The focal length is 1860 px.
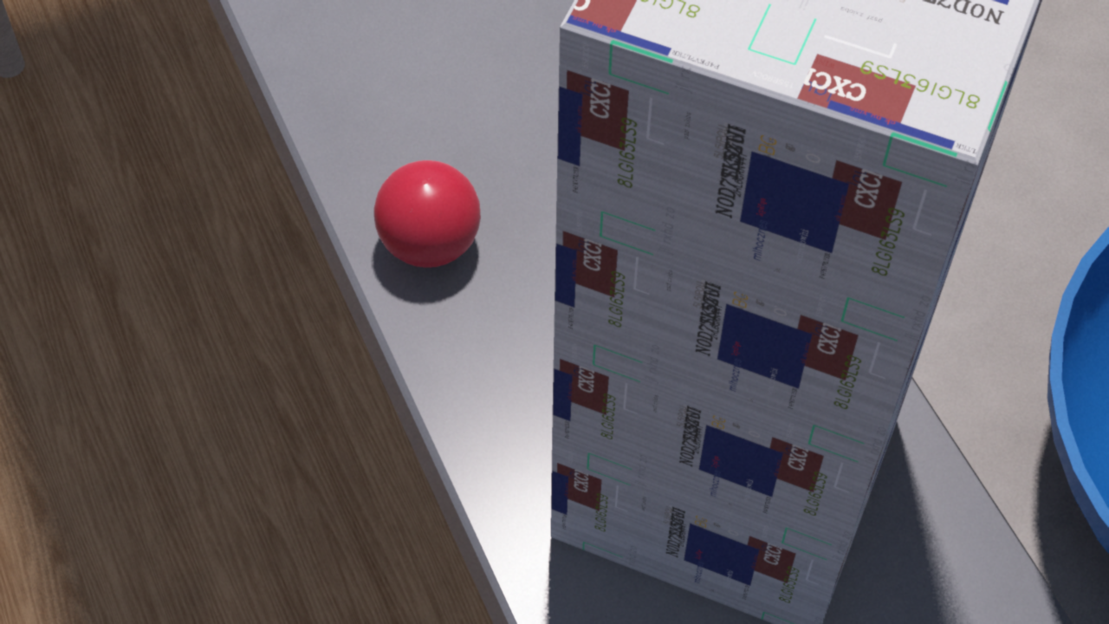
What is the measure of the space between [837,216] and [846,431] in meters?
0.07

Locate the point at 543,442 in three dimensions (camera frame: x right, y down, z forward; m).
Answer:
(-0.003, 0.036, 0.518)

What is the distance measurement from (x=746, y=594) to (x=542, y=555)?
0.185 feet

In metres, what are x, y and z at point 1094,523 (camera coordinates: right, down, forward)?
(0.134, 0.052, 0.460)

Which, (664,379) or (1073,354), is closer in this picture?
(664,379)

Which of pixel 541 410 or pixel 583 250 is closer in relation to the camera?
pixel 583 250

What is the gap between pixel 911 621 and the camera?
491mm

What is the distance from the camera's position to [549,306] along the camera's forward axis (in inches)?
21.34

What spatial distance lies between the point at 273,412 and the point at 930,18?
123.7 centimetres

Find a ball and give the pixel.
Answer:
[427, 213]

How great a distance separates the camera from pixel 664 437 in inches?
16.96

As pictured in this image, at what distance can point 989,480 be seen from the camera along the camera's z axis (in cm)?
51.2

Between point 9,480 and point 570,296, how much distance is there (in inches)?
46.47

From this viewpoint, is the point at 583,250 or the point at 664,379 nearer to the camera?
the point at 583,250

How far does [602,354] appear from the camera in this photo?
41.1 centimetres

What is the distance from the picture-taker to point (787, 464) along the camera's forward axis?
41.8 centimetres

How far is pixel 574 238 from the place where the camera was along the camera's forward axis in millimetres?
378

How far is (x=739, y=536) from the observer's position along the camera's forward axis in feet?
1.50
